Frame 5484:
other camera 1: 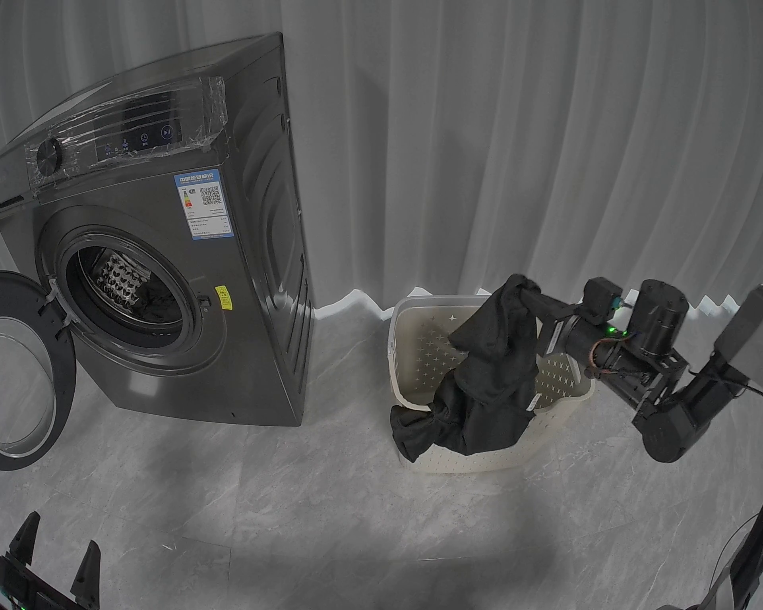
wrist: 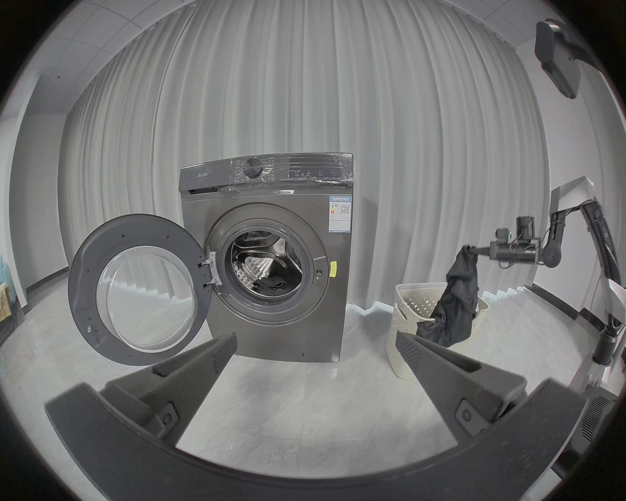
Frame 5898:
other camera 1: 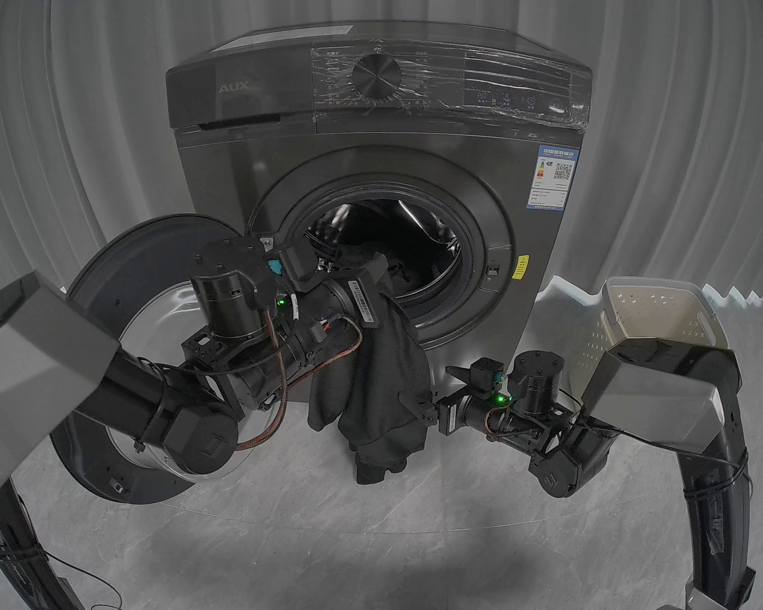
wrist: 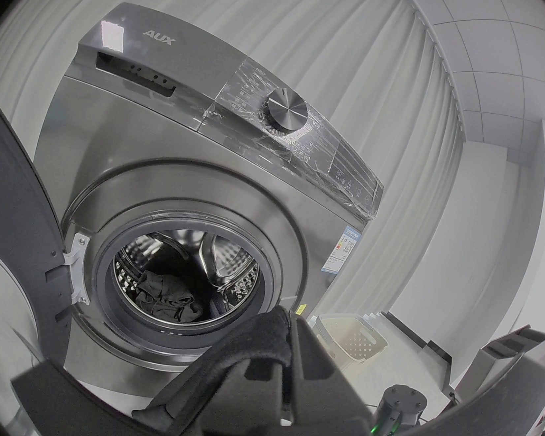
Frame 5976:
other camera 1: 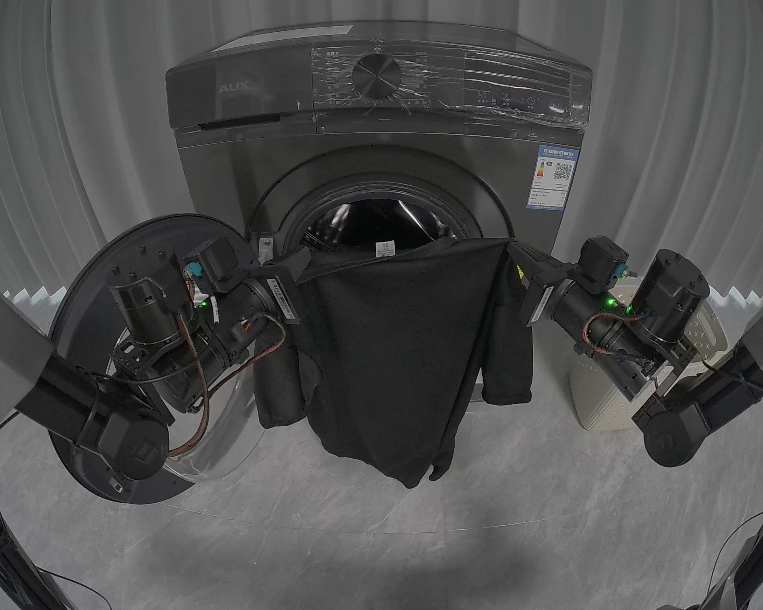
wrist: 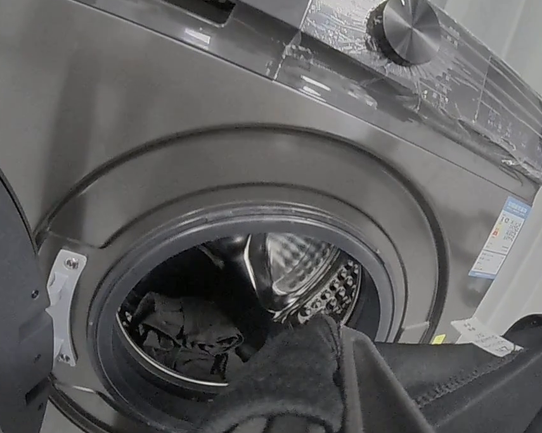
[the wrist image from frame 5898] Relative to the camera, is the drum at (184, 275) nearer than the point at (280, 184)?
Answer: no
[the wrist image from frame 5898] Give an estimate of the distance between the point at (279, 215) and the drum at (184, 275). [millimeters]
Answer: approx. 435 millimeters
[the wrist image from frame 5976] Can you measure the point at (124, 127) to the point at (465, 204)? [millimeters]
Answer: approx. 331 millimeters
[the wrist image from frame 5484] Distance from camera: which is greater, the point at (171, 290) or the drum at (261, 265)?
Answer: the point at (171, 290)
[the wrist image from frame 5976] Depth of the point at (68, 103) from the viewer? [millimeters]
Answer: approx. 206 millimeters
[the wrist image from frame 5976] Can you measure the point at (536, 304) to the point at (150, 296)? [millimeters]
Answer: approx. 1560 millimeters
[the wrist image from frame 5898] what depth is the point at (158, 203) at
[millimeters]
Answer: approx. 199 millimeters
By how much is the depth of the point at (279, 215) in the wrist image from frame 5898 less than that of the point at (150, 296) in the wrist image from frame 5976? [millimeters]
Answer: 293 millimeters
